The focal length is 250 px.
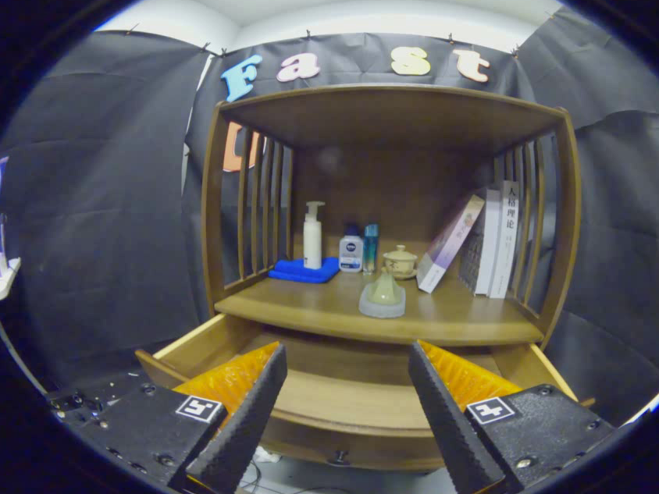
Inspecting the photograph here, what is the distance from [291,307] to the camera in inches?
16.09

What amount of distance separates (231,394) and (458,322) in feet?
1.161

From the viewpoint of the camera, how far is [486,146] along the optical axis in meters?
0.435

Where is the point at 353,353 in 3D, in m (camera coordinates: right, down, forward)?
(0.042, 0.236, 0.443)

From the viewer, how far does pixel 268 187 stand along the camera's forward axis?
0.541 m

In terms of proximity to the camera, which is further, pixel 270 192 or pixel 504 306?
pixel 270 192

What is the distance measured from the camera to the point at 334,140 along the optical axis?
53.6 centimetres

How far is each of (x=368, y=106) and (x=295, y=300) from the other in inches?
15.66

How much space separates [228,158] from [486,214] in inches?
42.26

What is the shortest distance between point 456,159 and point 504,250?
30.6 centimetres

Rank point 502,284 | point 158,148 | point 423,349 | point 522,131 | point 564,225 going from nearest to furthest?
point 423,349 → point 564,225 → point 522,131 → point 502,284 → point 158,148

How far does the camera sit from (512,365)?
28.4 cm

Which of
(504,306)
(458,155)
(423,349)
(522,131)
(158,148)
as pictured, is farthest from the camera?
(158,148)

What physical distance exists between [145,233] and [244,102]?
0.937 m

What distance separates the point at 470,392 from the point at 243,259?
457 mm

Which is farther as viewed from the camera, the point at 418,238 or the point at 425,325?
the point at 418,238

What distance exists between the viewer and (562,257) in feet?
0.752

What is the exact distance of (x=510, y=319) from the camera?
0.318 metres

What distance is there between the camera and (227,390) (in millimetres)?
87

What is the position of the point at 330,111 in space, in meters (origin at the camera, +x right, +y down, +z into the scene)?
(-0.003, -0.260, 0.365)

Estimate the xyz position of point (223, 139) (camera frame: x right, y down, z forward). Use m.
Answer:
(-0.185, -0.209, 0.365)

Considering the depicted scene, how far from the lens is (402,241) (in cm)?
63.2

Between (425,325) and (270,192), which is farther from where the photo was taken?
(270,192)
